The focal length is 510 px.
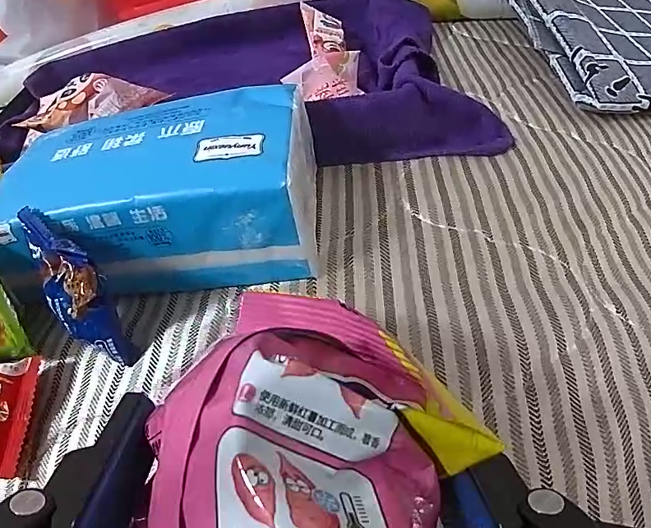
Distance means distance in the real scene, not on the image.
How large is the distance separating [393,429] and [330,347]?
2.1 cm

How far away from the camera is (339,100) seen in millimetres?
253

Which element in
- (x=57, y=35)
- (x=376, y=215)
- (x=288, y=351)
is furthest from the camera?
(x=57, y=35)

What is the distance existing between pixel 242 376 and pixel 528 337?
129 millimetres

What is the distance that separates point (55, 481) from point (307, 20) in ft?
1.18

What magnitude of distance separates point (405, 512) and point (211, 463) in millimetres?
34

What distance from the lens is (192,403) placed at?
0.09 metres

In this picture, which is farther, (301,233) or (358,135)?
(358,135)

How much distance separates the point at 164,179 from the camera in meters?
0.19

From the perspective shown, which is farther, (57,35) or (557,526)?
(57,35)

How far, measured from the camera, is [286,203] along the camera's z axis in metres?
0.18

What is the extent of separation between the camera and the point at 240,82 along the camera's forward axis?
368mm

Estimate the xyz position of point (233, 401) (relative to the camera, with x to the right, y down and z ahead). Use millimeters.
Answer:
(-16, 24, 87)

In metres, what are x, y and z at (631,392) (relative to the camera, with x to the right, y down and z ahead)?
(0.112, 0.045, 0.156)

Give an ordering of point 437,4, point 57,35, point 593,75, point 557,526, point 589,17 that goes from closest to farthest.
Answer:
point 557,526, point 593,75, point 589,17, point 437,4, point 57,35

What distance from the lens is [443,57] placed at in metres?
0.37

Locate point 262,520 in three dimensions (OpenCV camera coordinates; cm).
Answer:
(-0.9, 4.1, 7.3)

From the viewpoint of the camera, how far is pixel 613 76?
26.4 cm

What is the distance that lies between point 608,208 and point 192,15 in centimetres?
37.9

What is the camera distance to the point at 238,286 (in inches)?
8.72

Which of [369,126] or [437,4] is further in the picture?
[437,4]

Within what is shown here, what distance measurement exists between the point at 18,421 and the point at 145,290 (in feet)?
0.27

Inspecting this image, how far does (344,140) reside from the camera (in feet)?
0.86
